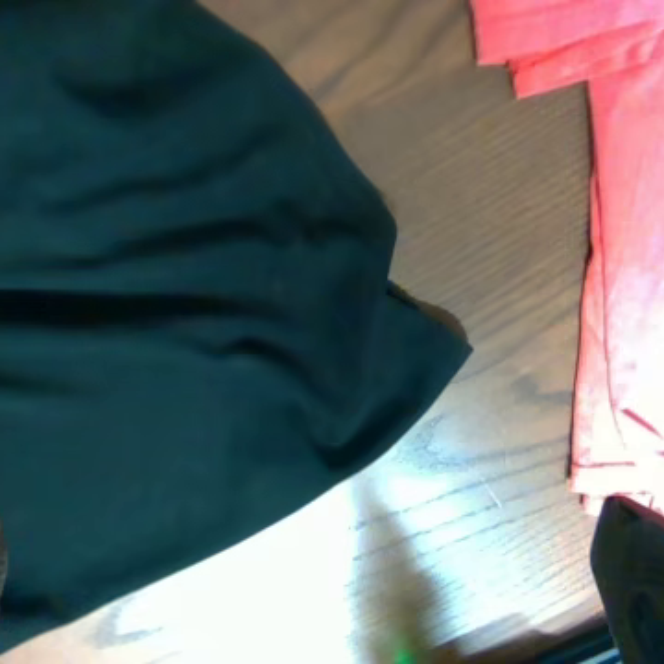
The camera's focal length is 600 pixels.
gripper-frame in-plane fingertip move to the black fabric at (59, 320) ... left 13.0 centimetres / down 6.0 centimetres
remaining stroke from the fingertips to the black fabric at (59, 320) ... 22.7 centimetres
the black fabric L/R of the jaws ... left
